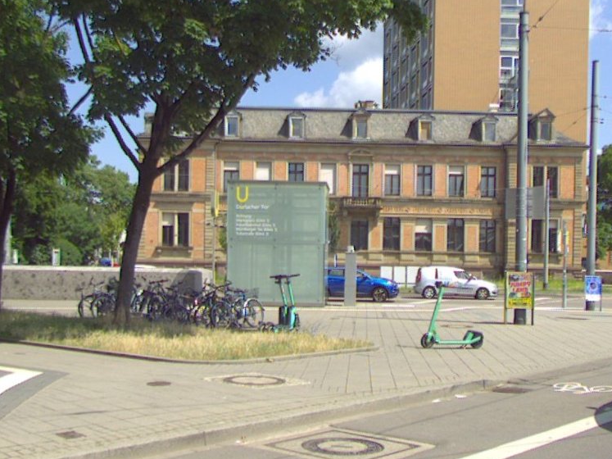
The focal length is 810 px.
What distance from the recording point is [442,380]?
1028cm

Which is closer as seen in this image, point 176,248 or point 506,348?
point 506,348

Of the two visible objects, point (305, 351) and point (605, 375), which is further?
point (305, 351)

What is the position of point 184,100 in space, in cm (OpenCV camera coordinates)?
(-222, -227, 1484)

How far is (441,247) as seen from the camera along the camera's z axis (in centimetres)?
6591

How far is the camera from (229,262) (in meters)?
27.8

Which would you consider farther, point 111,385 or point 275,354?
point 275,354

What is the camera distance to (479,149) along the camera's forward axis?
218ft

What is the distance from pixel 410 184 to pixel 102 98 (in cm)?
5331

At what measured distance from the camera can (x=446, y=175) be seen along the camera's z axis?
217 feet

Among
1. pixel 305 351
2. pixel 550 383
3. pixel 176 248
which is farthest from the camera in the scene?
pixel 176 248

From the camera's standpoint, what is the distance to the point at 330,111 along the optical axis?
68.6 metres

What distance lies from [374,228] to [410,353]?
5247cm

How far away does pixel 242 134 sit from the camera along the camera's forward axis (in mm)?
65396

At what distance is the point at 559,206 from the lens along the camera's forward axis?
65.7 m

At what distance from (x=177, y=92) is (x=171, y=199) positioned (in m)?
50.3

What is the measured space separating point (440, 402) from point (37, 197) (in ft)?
184

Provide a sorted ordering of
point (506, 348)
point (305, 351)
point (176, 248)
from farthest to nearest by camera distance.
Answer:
point (176, 248) → point (506, 348) → point (305, 351)

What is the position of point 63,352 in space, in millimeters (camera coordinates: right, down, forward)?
(-3797, 1850, 12484)

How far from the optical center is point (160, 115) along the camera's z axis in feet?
53.2

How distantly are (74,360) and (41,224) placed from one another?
5608 centimetres

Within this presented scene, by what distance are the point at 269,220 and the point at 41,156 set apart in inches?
418

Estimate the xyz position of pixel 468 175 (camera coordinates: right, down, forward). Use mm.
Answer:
(12951, -4096, 66275)
